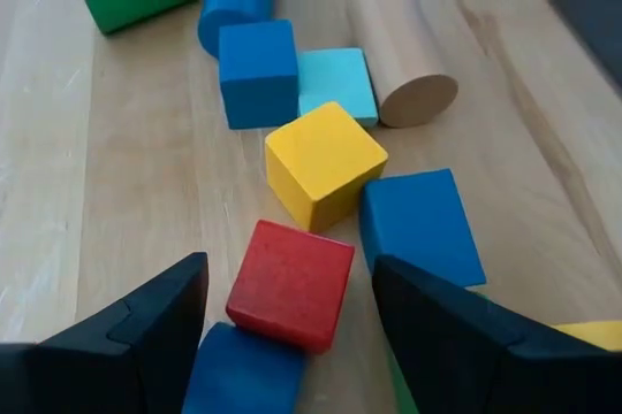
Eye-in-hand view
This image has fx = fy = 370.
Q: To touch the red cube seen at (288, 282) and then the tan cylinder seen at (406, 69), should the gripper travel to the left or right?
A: right
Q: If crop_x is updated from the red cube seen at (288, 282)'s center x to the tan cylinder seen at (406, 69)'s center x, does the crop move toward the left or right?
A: right
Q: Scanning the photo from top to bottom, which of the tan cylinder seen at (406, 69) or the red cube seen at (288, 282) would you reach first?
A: the tan cylinder
